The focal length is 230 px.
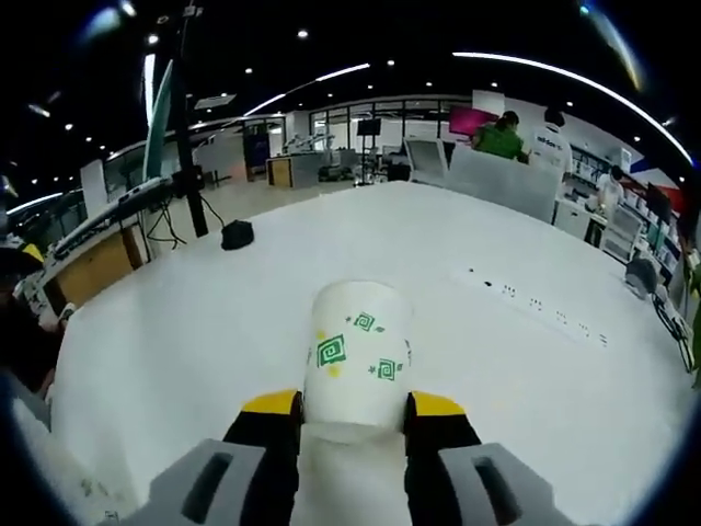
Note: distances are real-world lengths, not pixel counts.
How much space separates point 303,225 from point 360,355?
382 millimetres

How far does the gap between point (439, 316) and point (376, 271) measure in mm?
103

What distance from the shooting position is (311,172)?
441.1cm

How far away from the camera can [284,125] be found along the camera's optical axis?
4787 mm

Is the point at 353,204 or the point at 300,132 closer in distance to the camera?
the point at 353,204

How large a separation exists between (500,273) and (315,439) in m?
0.310

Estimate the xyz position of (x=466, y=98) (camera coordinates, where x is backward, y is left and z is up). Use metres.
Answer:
(-3.232, -2.393, 3.834)

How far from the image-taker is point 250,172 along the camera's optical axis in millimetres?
4911

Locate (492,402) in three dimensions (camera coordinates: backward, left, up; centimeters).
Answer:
(-13.3, -10.6, -9.1)

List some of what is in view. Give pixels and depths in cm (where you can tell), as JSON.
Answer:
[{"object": "white table", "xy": [152, 340]}, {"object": "white paper cup", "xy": [358, 349], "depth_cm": 10.3}]

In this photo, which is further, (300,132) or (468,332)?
(300,132)

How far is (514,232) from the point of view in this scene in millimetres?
438

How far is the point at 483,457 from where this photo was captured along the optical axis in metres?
0.044

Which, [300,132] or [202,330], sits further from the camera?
[300,132]

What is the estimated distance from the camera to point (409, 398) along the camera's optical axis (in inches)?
3.94

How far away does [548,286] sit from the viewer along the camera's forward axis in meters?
0.255

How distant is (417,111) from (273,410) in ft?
18.789

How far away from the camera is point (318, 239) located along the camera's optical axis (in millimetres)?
376
